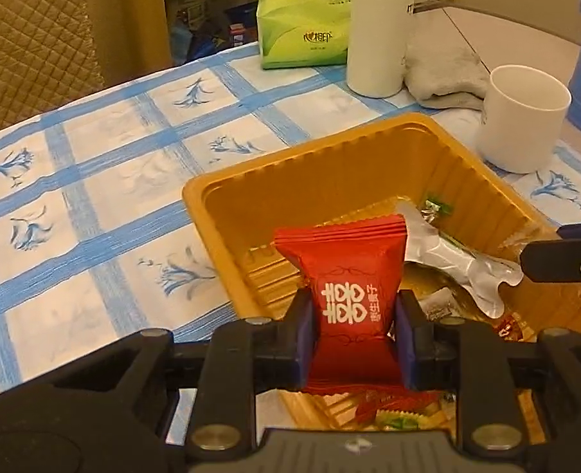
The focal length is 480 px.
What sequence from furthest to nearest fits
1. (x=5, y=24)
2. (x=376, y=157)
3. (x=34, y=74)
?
(x=34, y=74)
(x=5, y=24)
(x=376, y=157)

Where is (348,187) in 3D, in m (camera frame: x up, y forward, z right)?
(0.040, 0.392, 0.047)

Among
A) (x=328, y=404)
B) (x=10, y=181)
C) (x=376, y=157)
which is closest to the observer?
(x=328, y=404)

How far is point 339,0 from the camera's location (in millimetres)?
536

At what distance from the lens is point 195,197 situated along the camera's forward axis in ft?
1.079

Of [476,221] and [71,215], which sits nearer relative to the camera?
[476,221]

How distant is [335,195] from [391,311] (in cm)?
25.1

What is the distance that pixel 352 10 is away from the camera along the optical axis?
18.80 inches

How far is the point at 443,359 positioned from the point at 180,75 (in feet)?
1.846

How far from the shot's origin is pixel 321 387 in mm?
145

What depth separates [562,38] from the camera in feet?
2.199

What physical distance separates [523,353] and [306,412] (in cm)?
15.8

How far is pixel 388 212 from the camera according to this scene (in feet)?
1.327

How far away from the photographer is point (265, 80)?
56.2 cm

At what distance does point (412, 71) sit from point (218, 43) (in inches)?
28.06

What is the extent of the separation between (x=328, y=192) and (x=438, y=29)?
1.486 ft

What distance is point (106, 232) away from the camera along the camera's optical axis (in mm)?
401

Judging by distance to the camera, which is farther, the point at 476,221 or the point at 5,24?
the point at 5,24

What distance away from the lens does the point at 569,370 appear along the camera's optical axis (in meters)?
0.073

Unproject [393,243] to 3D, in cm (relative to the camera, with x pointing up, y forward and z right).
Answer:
(-0.3, 16.0, 3.4)

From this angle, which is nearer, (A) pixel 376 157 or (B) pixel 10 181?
(A) pixel 376 157

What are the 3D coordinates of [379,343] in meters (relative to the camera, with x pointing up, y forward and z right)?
(-0.033, 0.140, 0.026)

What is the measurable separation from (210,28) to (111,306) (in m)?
1.005
